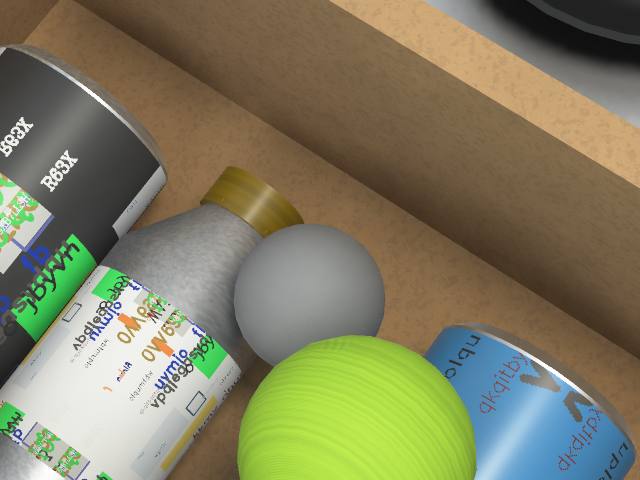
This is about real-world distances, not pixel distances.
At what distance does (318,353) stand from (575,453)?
0.085m

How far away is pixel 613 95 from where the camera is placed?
0.551 meters

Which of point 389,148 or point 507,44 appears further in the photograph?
point 507,44

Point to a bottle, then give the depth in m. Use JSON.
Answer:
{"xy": [141, 346], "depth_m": 0.471}

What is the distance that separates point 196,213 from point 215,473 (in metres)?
0.081

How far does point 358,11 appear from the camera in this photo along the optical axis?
43.3 cm

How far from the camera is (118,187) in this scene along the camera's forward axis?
0.495 meters

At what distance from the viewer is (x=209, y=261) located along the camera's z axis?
0.482 metres

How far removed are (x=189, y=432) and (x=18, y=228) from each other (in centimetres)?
7.6

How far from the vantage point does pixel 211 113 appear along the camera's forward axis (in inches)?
21.82

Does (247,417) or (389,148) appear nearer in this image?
(247,417)

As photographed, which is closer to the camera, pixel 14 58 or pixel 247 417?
pixel 247 417

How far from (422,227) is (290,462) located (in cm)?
15.8

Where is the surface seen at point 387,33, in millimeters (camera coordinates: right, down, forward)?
(17, -53, 430)

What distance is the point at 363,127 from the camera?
0.498m

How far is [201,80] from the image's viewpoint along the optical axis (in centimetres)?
55.7

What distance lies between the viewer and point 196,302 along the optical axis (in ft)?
1.563

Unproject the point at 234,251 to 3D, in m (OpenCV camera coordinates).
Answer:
(-0.025, 0.003, 0.489)
